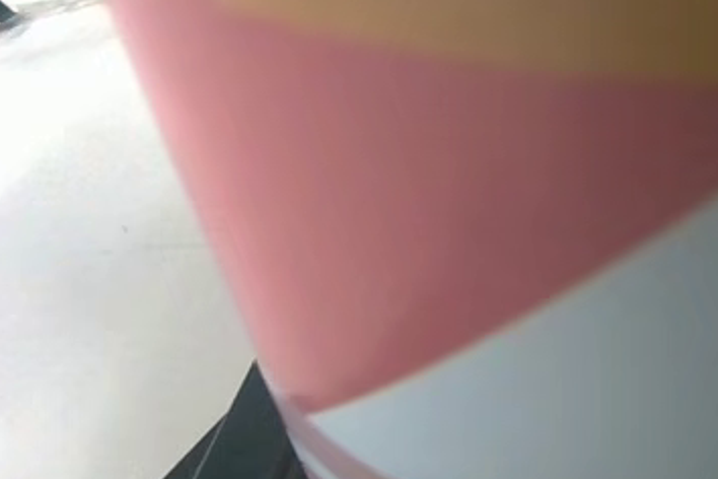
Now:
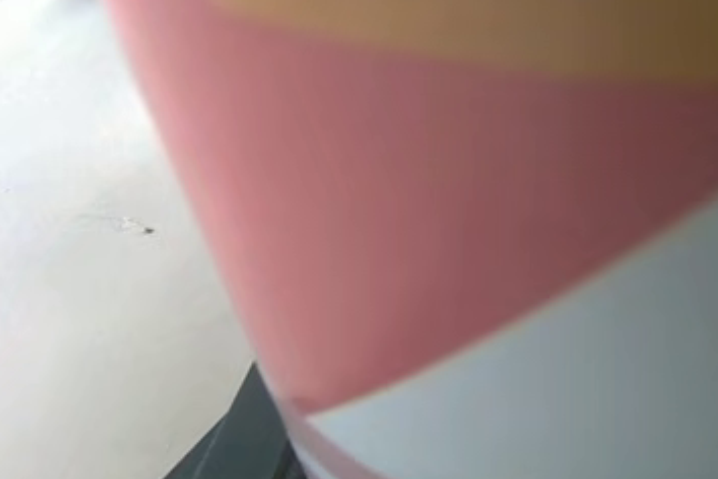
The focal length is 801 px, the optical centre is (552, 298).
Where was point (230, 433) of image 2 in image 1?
on the gripper
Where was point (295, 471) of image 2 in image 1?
on the gripper
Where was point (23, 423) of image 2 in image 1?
out of view
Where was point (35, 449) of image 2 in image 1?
out of view
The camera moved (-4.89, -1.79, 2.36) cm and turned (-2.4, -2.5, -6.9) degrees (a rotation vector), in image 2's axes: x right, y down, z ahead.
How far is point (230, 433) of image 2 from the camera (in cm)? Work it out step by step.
In image 1: it moves with the camera, so can't triangulate
Depth ≈ 6.5 cm
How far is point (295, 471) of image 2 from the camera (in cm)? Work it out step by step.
In image 1: it moves with the camera, so can't triangulate
Depth ≈ 6.3 cm
